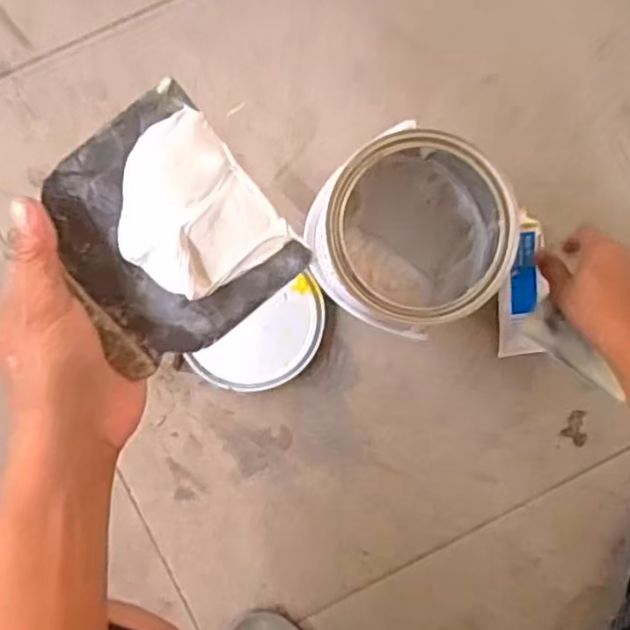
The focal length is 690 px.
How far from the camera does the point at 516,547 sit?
2.269 ft

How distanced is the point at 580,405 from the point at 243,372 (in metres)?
0.342

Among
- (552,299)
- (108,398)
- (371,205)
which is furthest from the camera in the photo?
(371,205)

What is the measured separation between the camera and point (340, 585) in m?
0.689

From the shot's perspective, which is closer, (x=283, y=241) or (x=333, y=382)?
(x=283, y=241)

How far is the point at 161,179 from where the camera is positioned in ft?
1.099

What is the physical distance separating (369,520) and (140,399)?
0.400 metres

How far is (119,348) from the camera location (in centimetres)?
35.4

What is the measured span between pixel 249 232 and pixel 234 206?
0.015 meters

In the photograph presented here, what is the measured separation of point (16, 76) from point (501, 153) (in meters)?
0.477

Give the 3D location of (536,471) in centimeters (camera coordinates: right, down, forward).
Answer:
(22.3, 15.8, 69.4)

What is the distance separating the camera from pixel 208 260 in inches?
13.47

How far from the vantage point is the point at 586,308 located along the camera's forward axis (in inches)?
21.77

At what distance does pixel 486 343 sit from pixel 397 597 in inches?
10.67

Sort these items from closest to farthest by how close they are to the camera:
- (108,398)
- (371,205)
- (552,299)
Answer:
(108,398) → (552,299) → (371,205)

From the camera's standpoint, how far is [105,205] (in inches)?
13.50

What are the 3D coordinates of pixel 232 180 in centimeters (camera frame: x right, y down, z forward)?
(-4.2, -6.8, 34.8)

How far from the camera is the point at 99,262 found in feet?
1.147

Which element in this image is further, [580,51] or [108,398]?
[580,51]

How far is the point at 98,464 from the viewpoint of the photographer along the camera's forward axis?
0.334 metres

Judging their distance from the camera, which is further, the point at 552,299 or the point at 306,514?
the point at 306,514

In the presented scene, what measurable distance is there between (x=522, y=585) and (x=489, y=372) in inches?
8.50

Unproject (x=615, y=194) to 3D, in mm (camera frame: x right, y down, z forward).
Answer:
(306, -122, 697)
